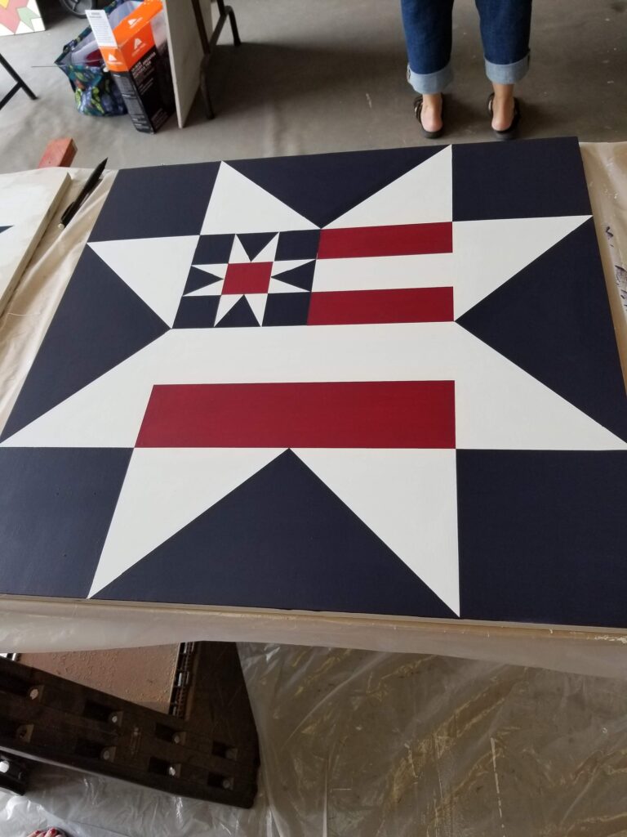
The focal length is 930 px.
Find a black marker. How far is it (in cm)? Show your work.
Position in the image: (82, 195)
Endpoints: (60, 229), (107, 158)
Apparent size = √((107 - 60)² + (229 - 158)²) = 85 px
True size ≈ 12.5 cm
Depth = focal length × true size / apparent size = 930 × 12.5 / 85 = 136.8 cm
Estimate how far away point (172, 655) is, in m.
1.258
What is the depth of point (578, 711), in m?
1.282
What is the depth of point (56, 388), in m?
1.163
